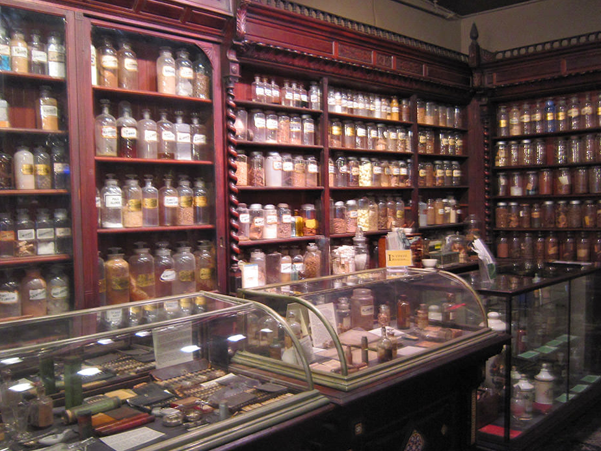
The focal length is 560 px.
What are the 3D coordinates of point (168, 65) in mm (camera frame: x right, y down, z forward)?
(-753, -910, 3235)

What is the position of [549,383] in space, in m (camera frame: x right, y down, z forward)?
(1.53, 0.97, 3.40)

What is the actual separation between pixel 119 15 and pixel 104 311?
1633 millimetres

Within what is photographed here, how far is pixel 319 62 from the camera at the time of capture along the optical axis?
13.2 feet

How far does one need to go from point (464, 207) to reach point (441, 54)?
147cm

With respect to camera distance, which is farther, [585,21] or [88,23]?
[585,21]

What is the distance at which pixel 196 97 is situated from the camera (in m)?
3.33

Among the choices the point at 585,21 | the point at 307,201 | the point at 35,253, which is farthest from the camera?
the point at 585,21

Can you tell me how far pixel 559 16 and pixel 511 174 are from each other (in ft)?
4.93

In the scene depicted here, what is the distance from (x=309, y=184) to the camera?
4110mm

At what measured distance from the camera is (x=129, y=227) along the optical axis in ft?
9.99

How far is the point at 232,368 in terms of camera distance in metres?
2.26

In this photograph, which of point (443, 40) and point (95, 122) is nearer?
point (95, 122)

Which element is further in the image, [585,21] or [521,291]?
[585,21]

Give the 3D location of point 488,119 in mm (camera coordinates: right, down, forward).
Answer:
(1788, -1008, 5344)

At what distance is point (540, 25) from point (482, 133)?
1145 millimetres

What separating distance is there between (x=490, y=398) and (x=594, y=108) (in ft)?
9.89

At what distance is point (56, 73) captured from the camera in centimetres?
279

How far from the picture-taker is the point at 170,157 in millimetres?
3255

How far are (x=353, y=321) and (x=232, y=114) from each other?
4.84 ft

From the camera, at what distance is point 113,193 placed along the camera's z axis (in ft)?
9.86

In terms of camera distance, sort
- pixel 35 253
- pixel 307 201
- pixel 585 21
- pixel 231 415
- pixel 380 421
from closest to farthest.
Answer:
pixel 231 415, pixel 380 421, pixel 35 253, pixel 307 201, pixel 585 21

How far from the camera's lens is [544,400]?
3.39 m
